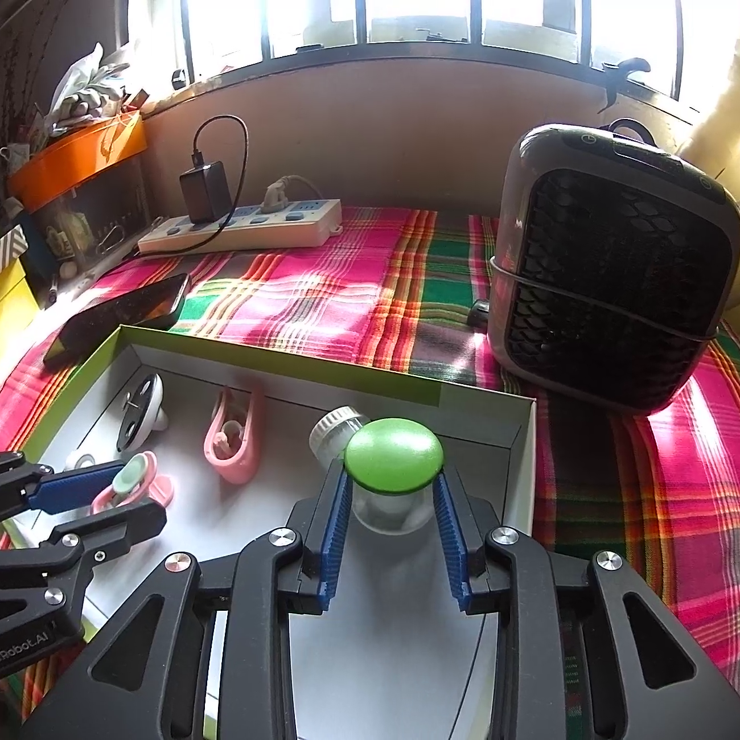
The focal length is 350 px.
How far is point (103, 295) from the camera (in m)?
0.288
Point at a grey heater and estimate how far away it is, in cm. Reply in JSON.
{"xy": [614, 263], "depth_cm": 11.2}
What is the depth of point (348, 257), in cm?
29.0
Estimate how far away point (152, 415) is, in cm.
14.4
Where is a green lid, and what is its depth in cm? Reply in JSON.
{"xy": [393, 456], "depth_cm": 10.7}
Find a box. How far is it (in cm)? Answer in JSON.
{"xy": [393, 664], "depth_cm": 9.3}
